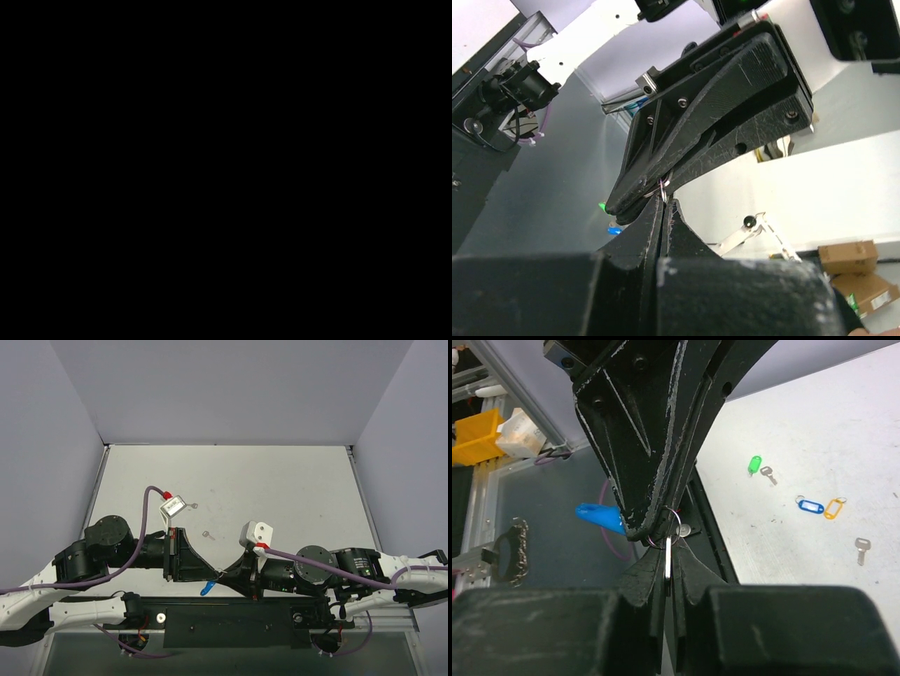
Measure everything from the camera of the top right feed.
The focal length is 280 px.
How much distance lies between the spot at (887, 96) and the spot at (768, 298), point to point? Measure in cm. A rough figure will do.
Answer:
approximately 331 centimeters
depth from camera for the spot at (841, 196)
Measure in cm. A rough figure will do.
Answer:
approximately 205 centimeters
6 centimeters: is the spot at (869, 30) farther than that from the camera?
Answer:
yes
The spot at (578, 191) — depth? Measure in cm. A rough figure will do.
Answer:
approximately 67 centimeters
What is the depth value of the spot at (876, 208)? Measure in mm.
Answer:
approximately 1885 millimeters
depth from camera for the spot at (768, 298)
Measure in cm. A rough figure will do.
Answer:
approximately 3 centimeters
